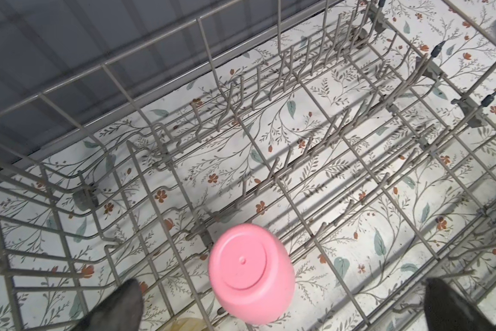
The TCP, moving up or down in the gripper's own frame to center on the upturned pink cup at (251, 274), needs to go 11.0 cm down.
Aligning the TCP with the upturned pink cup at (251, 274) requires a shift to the left.
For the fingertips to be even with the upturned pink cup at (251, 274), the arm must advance 9.6 cm.
